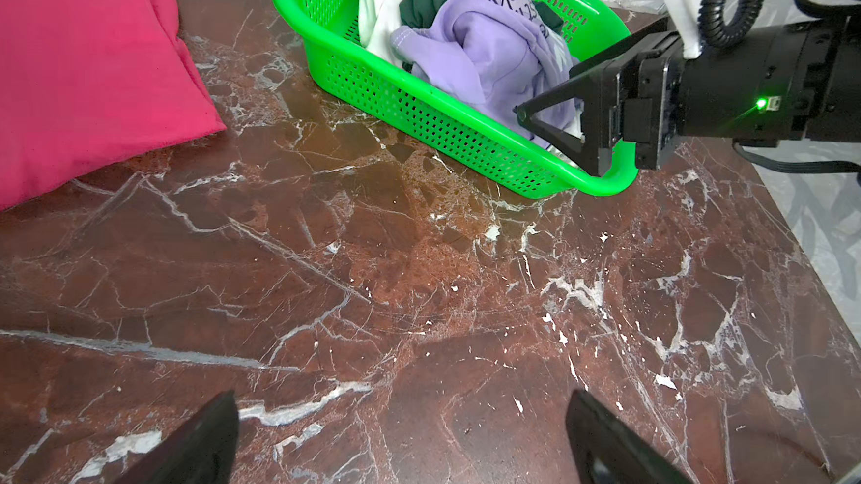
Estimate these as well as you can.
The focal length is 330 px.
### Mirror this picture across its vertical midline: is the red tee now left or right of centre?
right

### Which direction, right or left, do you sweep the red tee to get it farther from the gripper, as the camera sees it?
left

